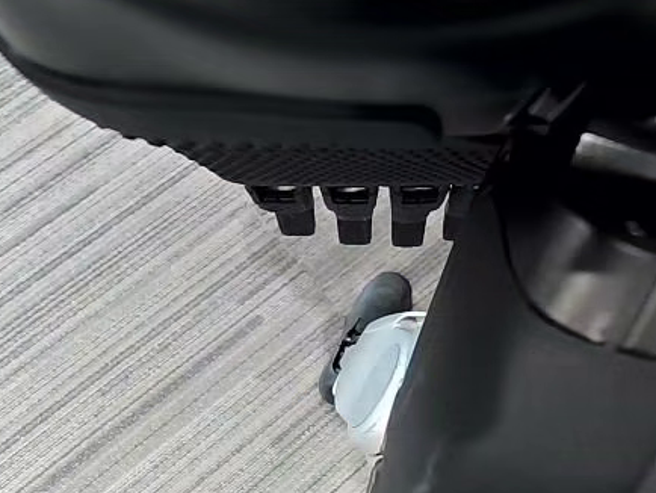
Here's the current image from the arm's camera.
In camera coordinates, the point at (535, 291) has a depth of 5.0cm.
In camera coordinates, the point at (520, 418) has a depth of 8.8cm.
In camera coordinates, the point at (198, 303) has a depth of 58.3cm.
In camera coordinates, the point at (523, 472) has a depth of 9.1cm.
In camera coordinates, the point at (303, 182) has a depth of 8.8cm.
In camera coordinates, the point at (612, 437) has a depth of 8.9cm.
